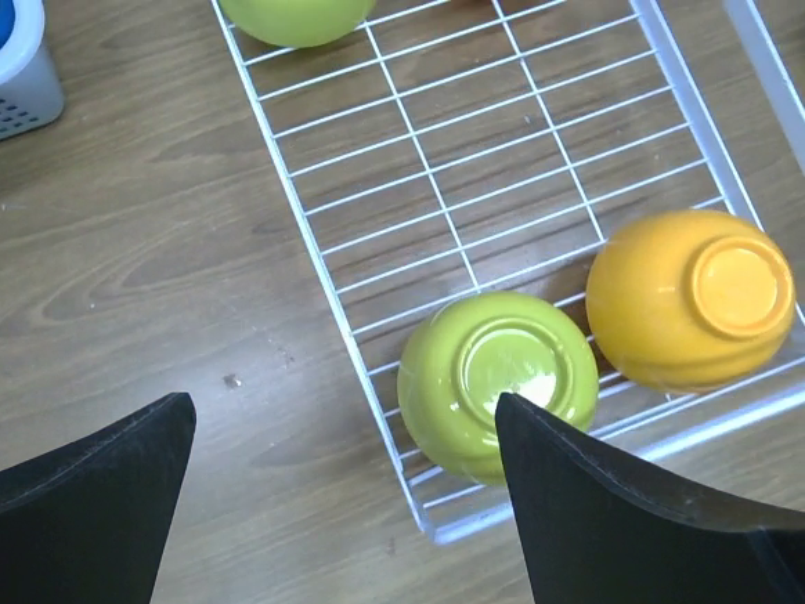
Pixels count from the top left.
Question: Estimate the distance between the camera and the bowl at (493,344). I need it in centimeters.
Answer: 27.3 centimeters

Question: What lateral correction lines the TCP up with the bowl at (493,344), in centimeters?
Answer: right 7.1 centimeters

